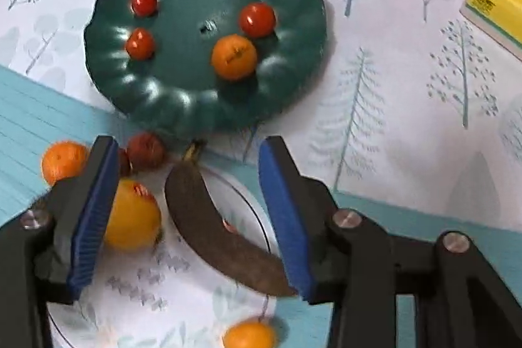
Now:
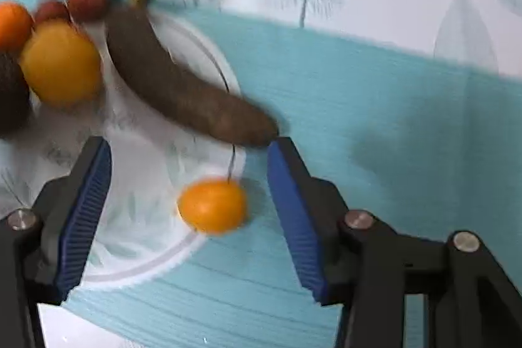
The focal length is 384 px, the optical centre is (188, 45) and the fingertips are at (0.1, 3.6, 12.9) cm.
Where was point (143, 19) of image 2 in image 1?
[199, 181]
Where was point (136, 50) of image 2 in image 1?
[194, 215]
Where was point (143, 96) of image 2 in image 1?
[197, 249]
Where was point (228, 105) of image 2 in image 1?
[269, 269]
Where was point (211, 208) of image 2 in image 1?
[248, 343]
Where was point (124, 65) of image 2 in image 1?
[181, 222]
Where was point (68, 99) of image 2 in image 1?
[132, 249]
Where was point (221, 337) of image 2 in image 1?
out of view
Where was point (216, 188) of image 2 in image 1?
[253, 328]
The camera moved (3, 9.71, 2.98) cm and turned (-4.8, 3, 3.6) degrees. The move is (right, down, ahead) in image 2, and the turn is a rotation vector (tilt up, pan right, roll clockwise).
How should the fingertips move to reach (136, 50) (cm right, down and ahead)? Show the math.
Same point in image 1: (194, 215)
Lens distortion: too large to triangulate
Estimated depth ≈ 23.6 cm
Right of the camera = (x - centre x) · depth / focal length = (136 - 188) · 23.6 / 384 = -3.2 cm
Down from the camera = (y - centre y) · depth / focal length = (50 - 45) · 23.6 / 384 = 0.3 cm
From the fingertips = (right, down, depth) - fingertips = (-3.2, 0.3, 23.6) - (0.1, 3.6, 12.9) = (-3.3, -3.3, 10.7) cm
Between the fingers? no
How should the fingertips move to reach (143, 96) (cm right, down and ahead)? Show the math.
Same point in image 1: (197, 249)
Lens distortion: too large to triangulate
Estimated depth ≈ 23.1 cm
Right of the camera = (x - centre x) · depth / focal length = (143 - 188) · 23.1 / 384 = -2.7 cm
Down from the camera = (y - centre y) · depth / focal length = (96 - 45) · 23.1 / 384 = 3.1 cm
From the fingertips = (right, down, depth) - fingertips = (-2.7, 3.1, 23.1) - (0.1, 3.6, 12.9) = (-2.8, -0.5, 10.2) cm
Between the fingers? no
